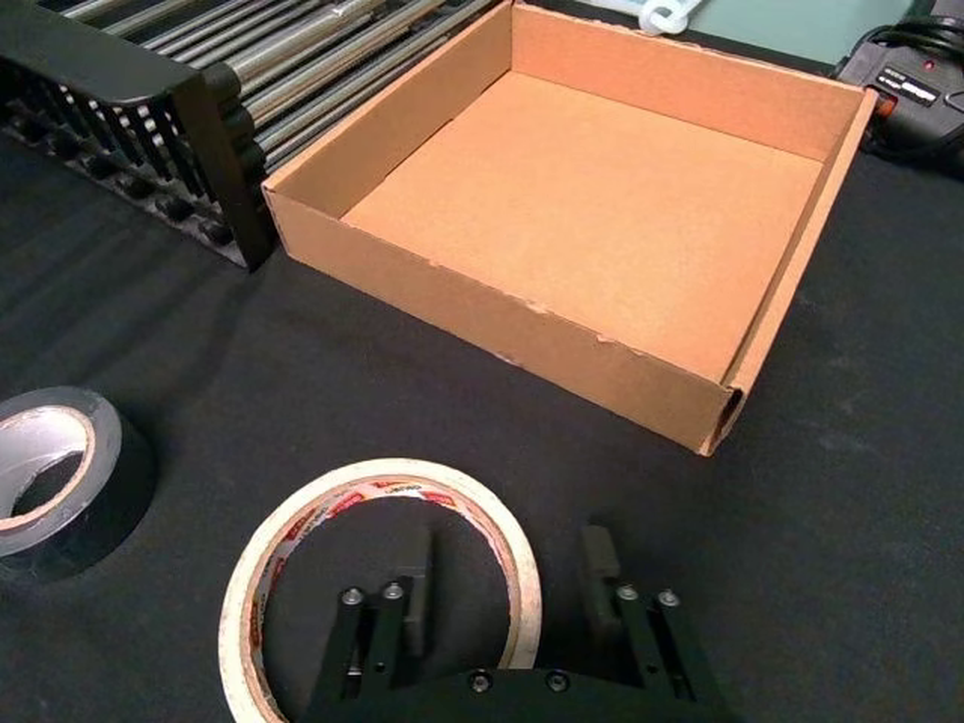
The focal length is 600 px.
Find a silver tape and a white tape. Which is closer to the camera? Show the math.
Silver tape: pixel (57, 538), depth ≈ 17.1 cm
White tape: pixel (350, 485), depth ≈ 19.6 cm
Comparison: 17.1 < 19.6
Closer to the camera: silver tape
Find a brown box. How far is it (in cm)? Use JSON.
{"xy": [597, 199], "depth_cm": 28.7}
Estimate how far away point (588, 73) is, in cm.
33.8
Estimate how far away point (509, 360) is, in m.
0.229
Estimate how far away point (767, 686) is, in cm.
16.2
